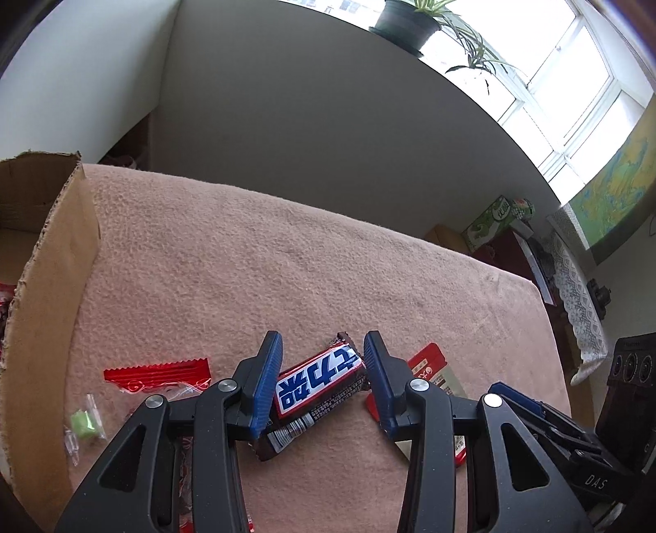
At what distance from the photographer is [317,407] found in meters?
0.110

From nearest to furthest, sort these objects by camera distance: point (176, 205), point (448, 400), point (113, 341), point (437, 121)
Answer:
1. point (448, 400)
2. point (113, 341)
3. point (176, 205)
4. point (437, 121)

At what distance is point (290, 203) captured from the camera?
0.204 m

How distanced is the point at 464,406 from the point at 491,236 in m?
0.920

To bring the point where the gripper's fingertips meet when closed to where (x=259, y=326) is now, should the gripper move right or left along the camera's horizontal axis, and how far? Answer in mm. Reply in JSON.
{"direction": "left", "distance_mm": 36}

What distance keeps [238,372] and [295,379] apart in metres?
0.039

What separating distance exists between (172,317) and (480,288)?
0.312 m

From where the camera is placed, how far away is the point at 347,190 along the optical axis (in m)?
0.724

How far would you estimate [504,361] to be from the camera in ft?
0.716

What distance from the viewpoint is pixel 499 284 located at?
0.986 ft

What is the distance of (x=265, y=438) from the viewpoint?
9.8cm

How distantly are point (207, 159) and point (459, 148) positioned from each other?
0.714 meters

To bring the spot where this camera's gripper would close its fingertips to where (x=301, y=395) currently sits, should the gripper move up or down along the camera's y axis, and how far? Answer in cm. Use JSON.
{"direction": "down", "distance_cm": 2.4}

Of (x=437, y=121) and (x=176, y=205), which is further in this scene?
(x=437, y=121)

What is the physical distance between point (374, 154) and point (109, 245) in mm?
650

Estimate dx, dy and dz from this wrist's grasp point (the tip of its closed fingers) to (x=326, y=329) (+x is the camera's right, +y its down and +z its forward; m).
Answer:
(0.002, 0.001, 0.025)

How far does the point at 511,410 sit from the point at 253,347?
12.4 cm

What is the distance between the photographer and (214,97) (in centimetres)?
44.5

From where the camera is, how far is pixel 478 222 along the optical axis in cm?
83.1

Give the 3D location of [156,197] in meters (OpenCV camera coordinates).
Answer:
(-0.123, -0.055, 0.150)

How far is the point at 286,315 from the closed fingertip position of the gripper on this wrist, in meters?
0.030

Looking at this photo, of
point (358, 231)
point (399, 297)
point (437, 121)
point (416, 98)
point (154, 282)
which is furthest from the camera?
point (437, 121)

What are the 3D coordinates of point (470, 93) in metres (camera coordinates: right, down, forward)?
(0.877, -1.065, 1.026)

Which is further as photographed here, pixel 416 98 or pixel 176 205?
pixel 416 98

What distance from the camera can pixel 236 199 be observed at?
182mm

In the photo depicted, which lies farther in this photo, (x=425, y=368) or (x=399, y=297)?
(x=399, y=297)

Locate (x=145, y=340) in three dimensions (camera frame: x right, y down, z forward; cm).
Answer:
(-9.3, 3.6, 10.5)
